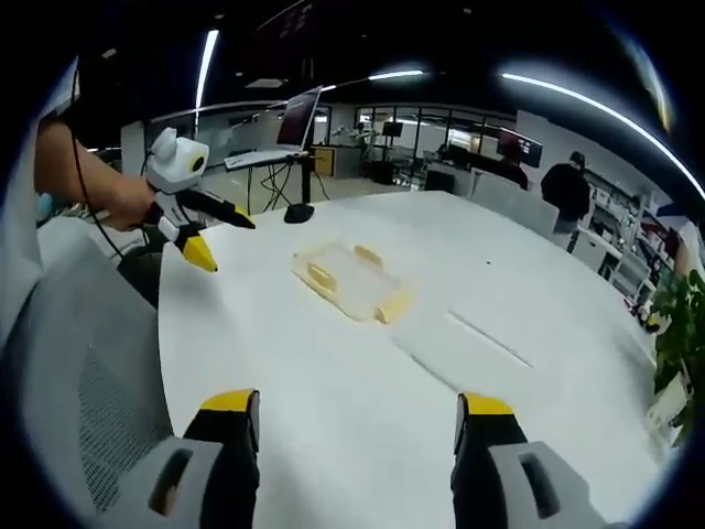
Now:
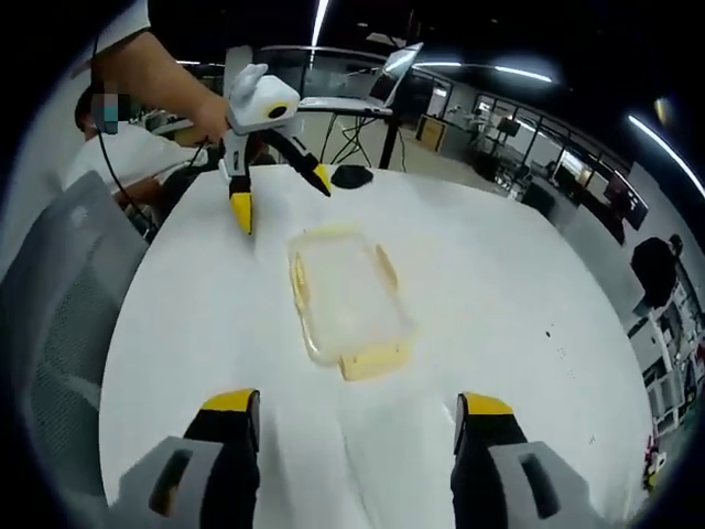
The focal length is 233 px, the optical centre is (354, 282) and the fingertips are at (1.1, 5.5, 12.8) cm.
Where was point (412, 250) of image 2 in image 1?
[376, 244]
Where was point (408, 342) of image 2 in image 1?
[408, 291]
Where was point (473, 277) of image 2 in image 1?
[424, 246]
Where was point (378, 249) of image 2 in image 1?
[357, 249]
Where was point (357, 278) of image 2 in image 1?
[353, 269]
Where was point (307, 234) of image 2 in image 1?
[299, 255]
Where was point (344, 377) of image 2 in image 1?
[383, 323]
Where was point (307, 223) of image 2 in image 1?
[294, 249]
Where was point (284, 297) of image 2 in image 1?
[309, 296]
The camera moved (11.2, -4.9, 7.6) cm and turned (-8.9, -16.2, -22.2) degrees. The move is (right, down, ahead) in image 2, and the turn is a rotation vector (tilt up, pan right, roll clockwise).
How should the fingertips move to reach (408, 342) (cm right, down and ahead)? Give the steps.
Match in image 1: (408, 291)
Lens distortion: small
With the camera's turn undone = (408, 291) rotated by (8.9, 16.2, 22.2) degrees = (481, 290)
Disparity in x = 481 - 408 = 73 px
Pixels from centre = 481 - 354 = 127 px
Depth = (focal length * move right - pixels from centre * move ahead) / disparity = (233 * 11.2 - 127 * 7.6) / 73 = (2609.6 - 965.2) / 73 = 1644.4 / 73 = 22.5 cm
Right of the camera: about 5.4 cm
Down from the camera: about 6.1 cm
Offset = (right, down, depth) - fingertips = (5.4, 6.1, 22.5) - (1.1, 5.5, 12.8) = (4.3, 0.6, 9.7) cm
Between the fingers? no
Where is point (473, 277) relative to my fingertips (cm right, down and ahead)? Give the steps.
Match in image 1: (424, 246)
Lens distortion: too large to triangulate
Depth: about 31.7 cm
Right of the camera: about 17.9 cm
Down from the camera: about -0.7 cm
Offset = (right, down, depth) - fingertips = (17.9, -0.7, 31.7) - (1.1, 5.5, 12.8) = (16.8, -6.2, 18.9) cm
Between the fingers? no
